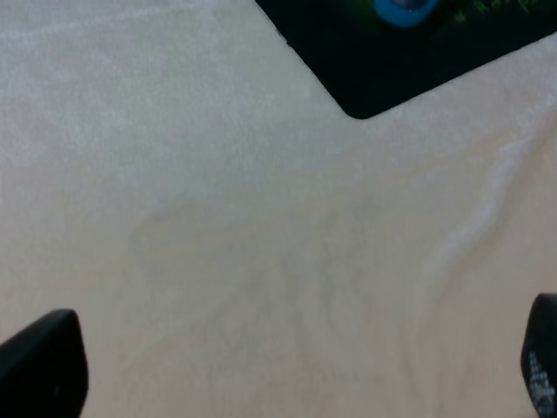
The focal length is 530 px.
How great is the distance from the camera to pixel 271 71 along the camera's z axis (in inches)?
18.60

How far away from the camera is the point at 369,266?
1.240ft

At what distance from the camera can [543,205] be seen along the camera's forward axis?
409 mm

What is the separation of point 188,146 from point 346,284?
0.556 ft

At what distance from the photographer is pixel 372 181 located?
41.5cm

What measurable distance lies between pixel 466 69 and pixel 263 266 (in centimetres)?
26.5

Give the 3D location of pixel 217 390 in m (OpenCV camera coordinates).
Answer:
(-0.041, 0.112, 0.333)

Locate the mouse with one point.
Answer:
[405, 10]

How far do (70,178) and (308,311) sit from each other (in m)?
0.210

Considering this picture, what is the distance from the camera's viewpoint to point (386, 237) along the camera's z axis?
0.391m

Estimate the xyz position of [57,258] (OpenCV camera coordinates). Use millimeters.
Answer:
(-159, 32, 375)

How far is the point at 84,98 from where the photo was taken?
1.479 feet

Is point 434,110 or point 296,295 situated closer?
point 296,295

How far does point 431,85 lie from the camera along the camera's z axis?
0.467m

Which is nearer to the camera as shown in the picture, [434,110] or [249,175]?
[249,175]

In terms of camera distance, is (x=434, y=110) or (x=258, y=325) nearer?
(x=258, y=325)

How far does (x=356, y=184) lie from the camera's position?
41.4cm

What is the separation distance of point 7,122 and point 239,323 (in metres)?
0.259
